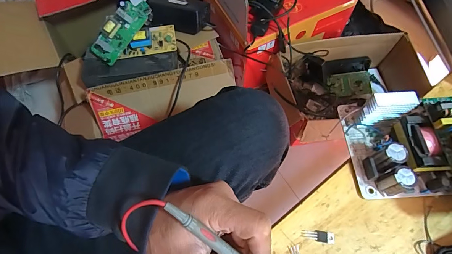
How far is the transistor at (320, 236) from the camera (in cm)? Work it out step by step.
Edge pixels: (301, 234), (334, 239)
True size ≈ 3.3 cm
Size in the image = √((334 − 301)² + (239 − 234)²) = 33 px
Focal length ≈ 290 px
Distance = focal length × true size ÷ size in the image = 290 × 3.3 ÷ 33 = 29.0 cm
